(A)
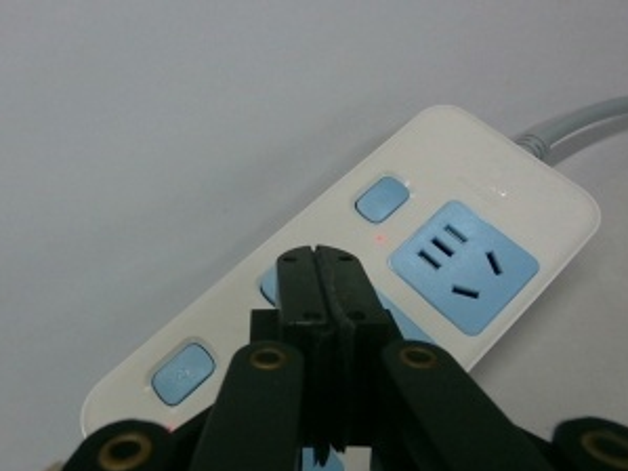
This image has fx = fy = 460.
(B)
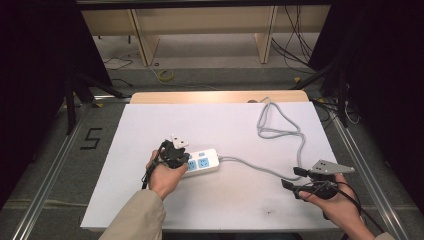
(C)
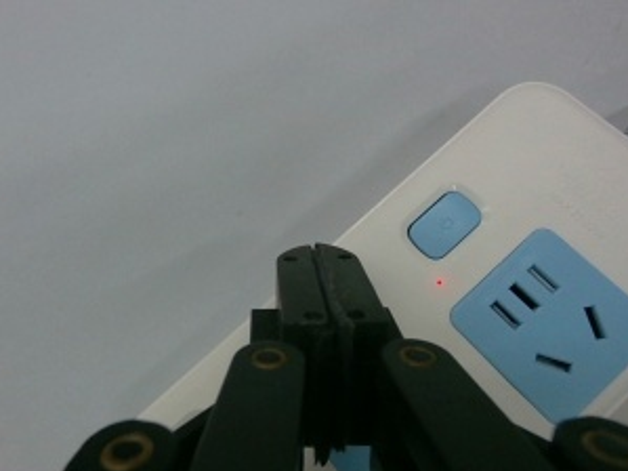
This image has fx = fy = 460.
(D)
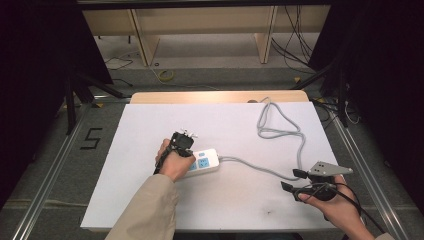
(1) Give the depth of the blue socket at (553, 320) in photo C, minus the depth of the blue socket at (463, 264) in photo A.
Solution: -3.5 cm
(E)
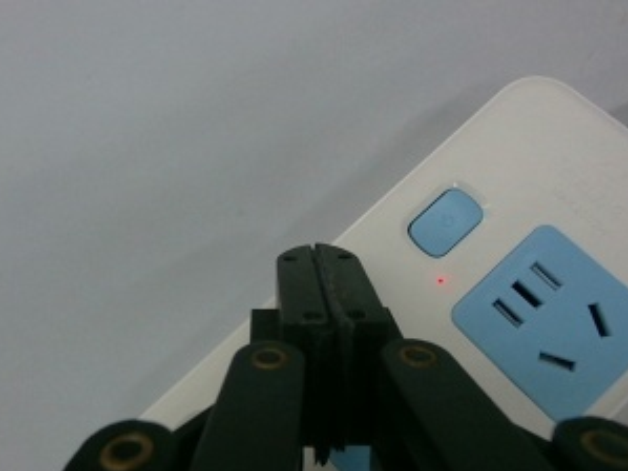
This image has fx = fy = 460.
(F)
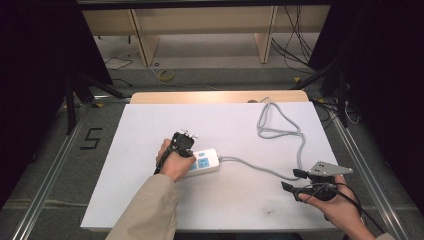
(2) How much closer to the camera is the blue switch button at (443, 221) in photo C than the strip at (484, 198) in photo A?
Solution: 3.6 cm
